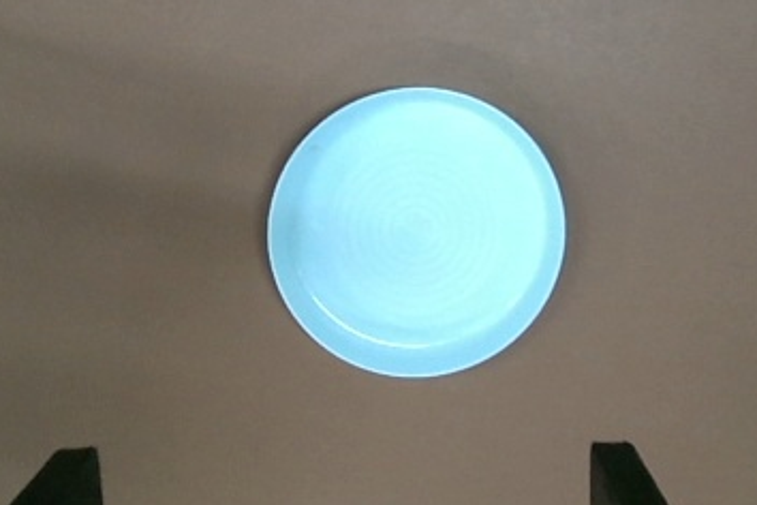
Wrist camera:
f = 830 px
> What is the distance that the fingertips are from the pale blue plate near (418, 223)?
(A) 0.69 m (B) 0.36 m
B
